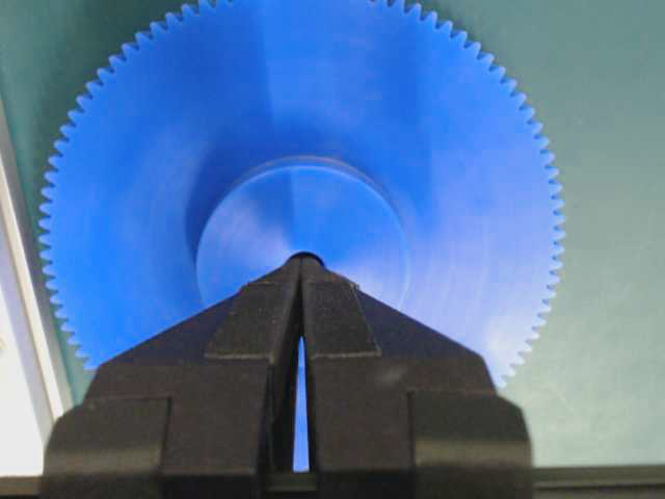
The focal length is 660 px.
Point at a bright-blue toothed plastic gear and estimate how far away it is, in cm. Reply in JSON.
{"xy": [260, 130], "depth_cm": 19.3}
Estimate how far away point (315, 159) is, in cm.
19.3
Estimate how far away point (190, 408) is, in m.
0.089
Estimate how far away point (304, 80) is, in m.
0.189
